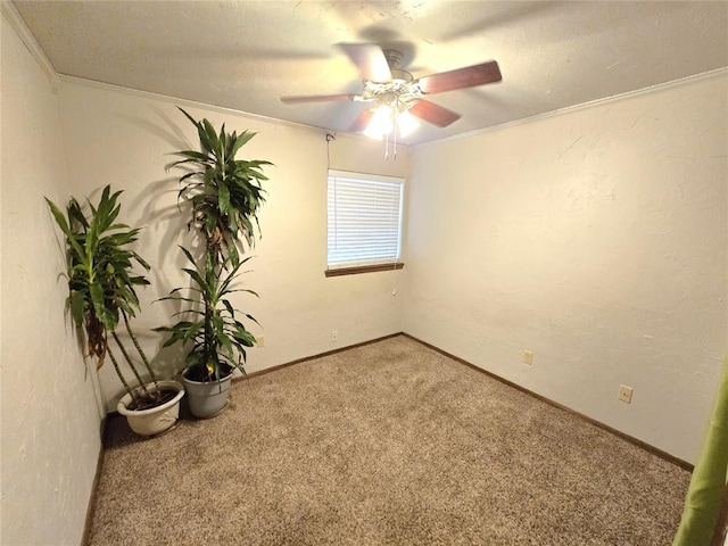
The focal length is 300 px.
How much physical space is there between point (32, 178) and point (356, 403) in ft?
7.22

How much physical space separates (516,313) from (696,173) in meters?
1.36

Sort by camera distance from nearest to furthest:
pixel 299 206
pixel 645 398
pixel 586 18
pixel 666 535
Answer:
1. pixel 586 18
2. pixel 666 535
3. pixel 645 398
4. pixel 299 206

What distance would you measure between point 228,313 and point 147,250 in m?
0.72

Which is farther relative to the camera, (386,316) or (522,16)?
(386,316)

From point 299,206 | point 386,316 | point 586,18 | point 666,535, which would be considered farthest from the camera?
point 386,316

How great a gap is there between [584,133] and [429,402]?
86.8 inches

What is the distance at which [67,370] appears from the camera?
53.6 inches

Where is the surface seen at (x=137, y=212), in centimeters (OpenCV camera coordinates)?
(-153, -41, 201)

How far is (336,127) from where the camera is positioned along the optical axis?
2.62 meters

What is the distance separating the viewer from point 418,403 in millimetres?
2338

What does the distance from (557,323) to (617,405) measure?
2.02 feet

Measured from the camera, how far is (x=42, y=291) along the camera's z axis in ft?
3.89

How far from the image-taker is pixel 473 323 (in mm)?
2867

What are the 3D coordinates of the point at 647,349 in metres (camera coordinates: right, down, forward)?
(1.78, 0.48, 1.87)

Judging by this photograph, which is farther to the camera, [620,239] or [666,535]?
[620,239]

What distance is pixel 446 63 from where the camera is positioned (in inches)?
59.1

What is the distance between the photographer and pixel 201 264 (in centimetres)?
229

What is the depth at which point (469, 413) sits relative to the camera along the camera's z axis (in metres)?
2.23

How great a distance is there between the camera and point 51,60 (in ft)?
5.01

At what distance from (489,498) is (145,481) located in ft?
6.04

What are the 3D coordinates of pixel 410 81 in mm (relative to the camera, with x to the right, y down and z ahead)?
(218, -908, 1412)
